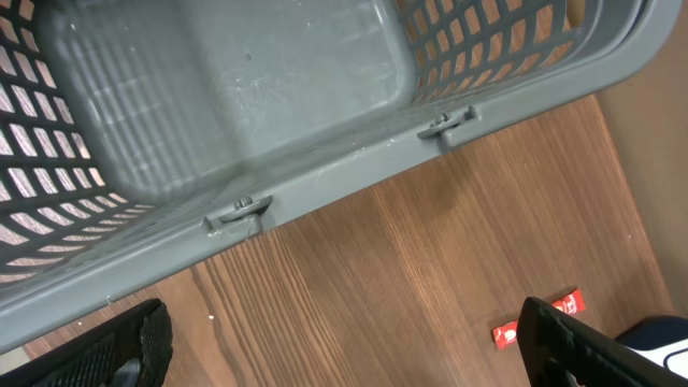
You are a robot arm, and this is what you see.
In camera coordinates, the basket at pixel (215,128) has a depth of 38.5 cm.
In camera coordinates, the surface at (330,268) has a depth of 43.7 cm.
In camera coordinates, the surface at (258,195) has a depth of 14.5 cm.
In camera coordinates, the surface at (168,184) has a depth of 37.9 cm.
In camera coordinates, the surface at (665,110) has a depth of 46.0 cm.
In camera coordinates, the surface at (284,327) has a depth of 42.7 cm.
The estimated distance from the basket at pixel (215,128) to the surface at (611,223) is 58.6 cm.
